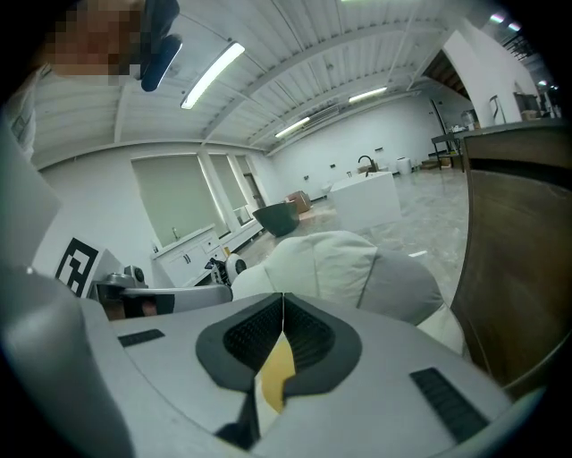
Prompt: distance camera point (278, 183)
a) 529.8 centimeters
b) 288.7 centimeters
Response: a

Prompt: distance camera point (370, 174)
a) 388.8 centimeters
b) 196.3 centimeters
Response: b

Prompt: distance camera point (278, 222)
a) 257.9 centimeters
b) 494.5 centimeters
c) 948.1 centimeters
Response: a

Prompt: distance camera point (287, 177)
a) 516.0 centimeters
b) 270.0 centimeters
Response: a

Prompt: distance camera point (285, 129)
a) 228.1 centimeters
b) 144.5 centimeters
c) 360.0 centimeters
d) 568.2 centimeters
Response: c

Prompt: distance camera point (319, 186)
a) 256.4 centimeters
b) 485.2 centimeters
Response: b

